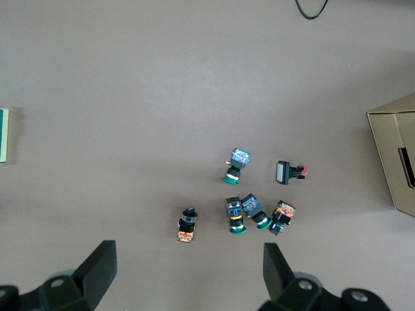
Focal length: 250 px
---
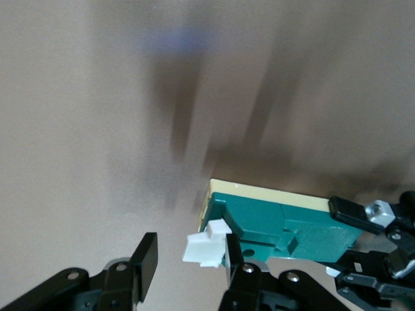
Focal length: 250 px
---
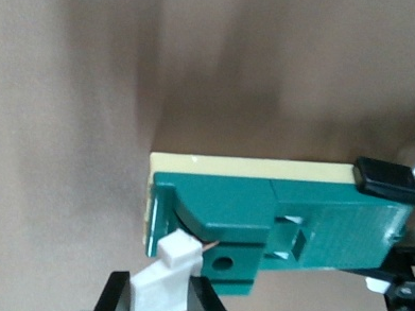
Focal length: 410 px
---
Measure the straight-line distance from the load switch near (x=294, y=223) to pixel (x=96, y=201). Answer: About 9.3 cm
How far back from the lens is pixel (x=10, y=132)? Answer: About 17.3 cm
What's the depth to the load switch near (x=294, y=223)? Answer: About 18.1 cm
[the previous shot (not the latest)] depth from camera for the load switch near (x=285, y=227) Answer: About 17.8 cm
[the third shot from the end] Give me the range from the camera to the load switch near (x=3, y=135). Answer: About 55.5 cm
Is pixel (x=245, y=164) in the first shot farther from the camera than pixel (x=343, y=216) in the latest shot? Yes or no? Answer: Yes
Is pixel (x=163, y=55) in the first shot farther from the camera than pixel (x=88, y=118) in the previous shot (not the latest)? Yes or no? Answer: Yes
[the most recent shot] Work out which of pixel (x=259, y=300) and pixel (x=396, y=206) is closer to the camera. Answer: Pixel (x=396, y=206)
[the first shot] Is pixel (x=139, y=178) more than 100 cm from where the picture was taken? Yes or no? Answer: No
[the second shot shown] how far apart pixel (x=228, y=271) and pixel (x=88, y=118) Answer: About 12.7 cm
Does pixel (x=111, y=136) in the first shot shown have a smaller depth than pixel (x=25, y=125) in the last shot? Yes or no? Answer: No
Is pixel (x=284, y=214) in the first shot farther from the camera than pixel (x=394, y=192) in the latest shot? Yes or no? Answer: Yes
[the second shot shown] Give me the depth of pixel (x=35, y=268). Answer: About 23.5 cm
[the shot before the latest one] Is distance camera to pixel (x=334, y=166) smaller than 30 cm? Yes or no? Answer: Yes
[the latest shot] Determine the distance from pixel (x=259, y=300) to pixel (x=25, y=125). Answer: About 16.8 cm
